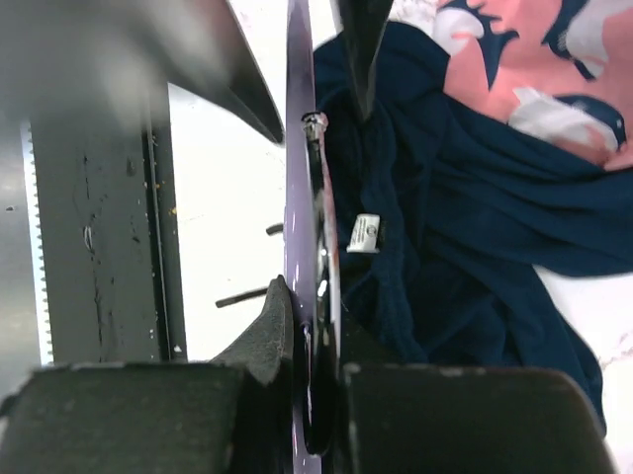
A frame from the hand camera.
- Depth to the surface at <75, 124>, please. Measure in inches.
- Estimated at 15.2 inches.
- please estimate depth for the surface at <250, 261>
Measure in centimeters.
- I'd say 38.3 centimeters.
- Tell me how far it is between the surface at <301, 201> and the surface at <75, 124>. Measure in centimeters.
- About 36.3 centimeters apart.
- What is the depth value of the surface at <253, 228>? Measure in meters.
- About 0.382 meters.
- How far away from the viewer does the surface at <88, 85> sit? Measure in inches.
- It's roughly 15.2 inches from the lens.
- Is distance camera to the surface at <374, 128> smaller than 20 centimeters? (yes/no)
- No.
